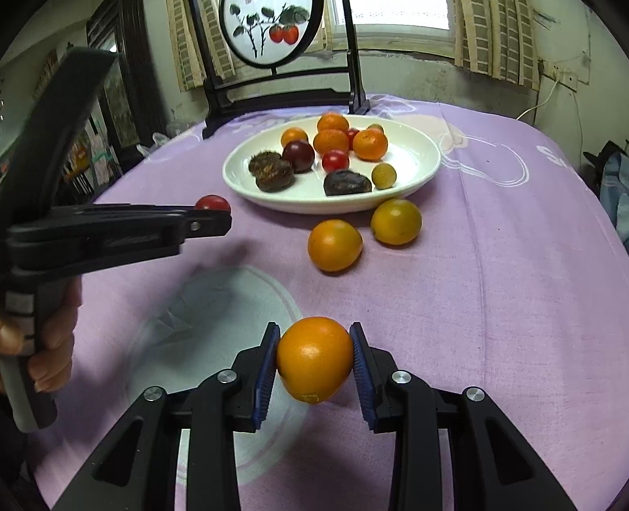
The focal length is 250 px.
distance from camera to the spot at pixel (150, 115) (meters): 1.168
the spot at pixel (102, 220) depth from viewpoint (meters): 0.069
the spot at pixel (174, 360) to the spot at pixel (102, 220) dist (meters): 0.124
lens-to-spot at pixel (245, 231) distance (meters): 0.236
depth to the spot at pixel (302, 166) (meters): 0.276
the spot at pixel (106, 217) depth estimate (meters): 0.070
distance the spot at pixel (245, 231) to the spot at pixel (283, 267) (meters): 0.064
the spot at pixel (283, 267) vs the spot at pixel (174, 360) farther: spot at pixel (283, 267)
